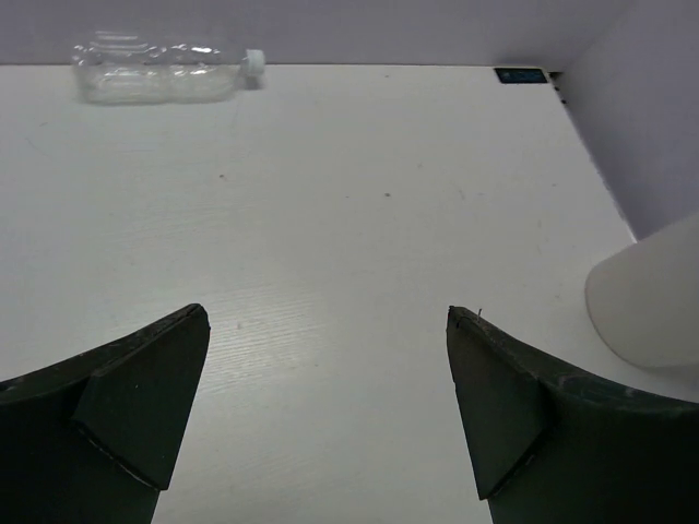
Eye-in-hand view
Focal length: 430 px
The bottle seen at <120, 68> is at a depth of 50 centimetres.
The physical width of the bottle seen at <120, 68> comes out to 7 centimetres.
